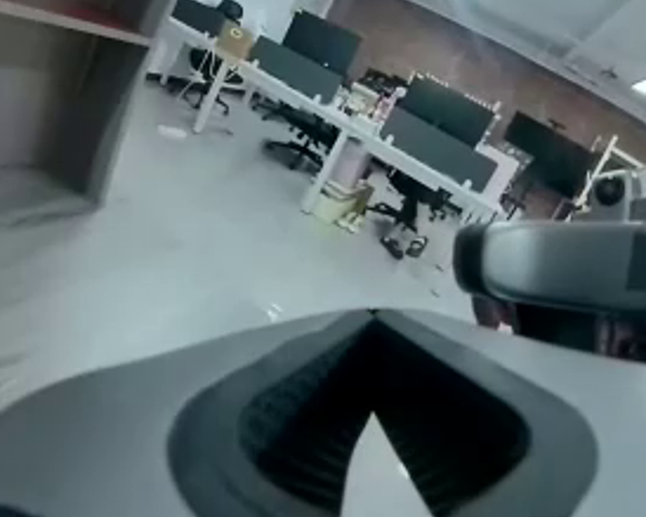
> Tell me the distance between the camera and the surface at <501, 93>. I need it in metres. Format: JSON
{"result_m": 3.9}
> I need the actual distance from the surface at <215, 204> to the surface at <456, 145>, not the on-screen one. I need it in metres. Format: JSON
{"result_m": 1.6}
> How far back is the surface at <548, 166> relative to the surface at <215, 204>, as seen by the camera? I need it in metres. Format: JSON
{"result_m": 1.7}
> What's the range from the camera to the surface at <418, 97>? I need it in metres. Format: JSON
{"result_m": 2.1}
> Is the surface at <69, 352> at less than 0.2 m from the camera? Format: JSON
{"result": false}
